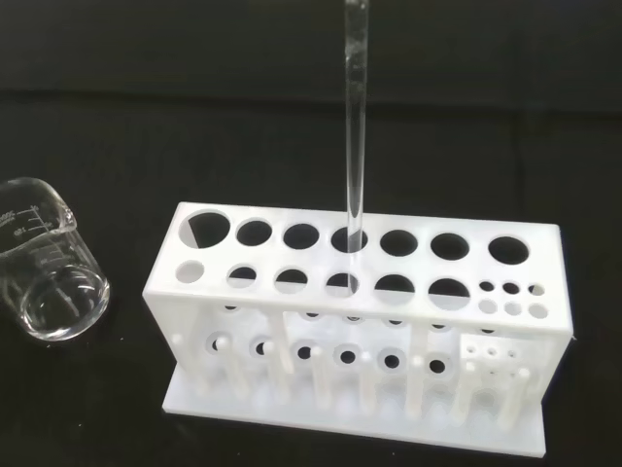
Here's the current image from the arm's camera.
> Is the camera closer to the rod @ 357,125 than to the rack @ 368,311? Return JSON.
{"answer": true}
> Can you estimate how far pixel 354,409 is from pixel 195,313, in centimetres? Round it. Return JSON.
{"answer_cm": 12}
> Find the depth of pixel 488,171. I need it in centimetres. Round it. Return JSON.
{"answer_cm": 49}
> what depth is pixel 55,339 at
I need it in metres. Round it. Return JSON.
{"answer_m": 0.42}
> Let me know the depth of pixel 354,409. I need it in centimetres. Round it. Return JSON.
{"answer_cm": 36}
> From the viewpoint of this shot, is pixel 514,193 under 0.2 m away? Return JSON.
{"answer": false}
